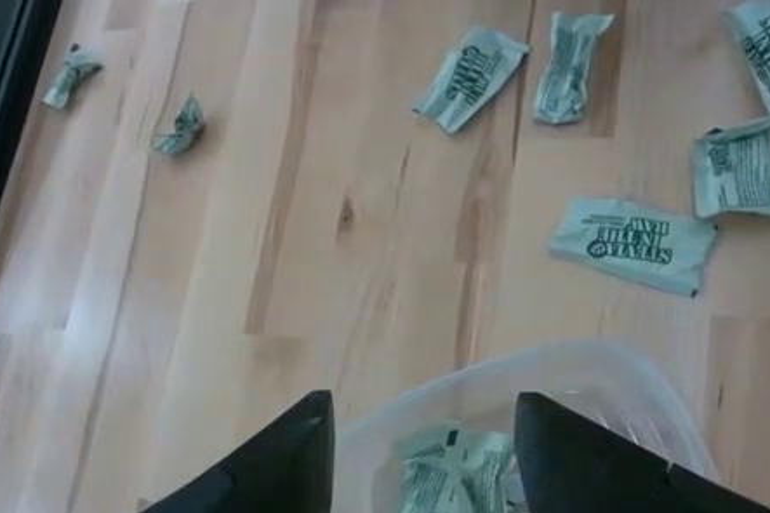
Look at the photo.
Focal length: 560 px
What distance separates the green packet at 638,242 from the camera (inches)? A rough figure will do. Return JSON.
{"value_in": 9}
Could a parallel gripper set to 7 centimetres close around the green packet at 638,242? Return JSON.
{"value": true}
